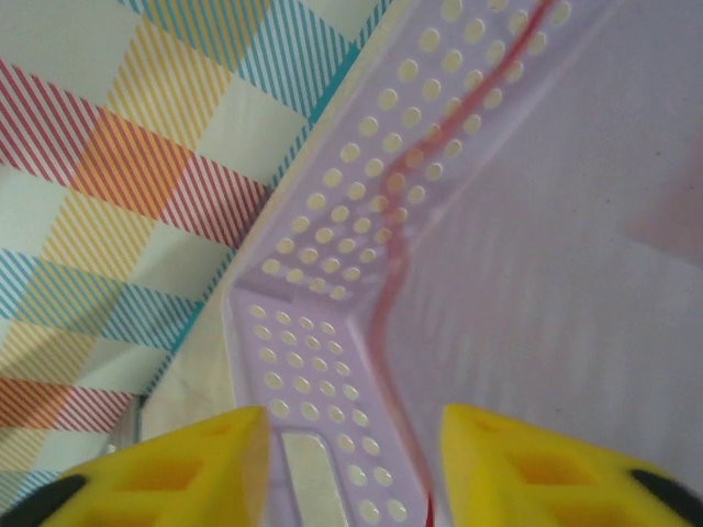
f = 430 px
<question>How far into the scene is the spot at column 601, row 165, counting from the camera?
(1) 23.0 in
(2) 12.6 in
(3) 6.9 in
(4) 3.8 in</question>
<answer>(3) 6.9 in</answer>
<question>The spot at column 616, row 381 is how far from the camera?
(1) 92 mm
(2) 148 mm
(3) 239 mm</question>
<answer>(2) 148 mm</answer>
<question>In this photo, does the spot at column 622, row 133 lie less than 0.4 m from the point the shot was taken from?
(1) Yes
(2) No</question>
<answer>(1) Yes</answer>
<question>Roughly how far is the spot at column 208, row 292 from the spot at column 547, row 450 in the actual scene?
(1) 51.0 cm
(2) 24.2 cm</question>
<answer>(1) 51.0 cm</answer>
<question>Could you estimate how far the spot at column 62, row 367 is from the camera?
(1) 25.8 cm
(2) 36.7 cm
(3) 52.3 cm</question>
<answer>(3) 52.3 cm</answer>
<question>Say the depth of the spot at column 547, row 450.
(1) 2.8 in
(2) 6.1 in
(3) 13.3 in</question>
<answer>(1) 2.8 in</answer>
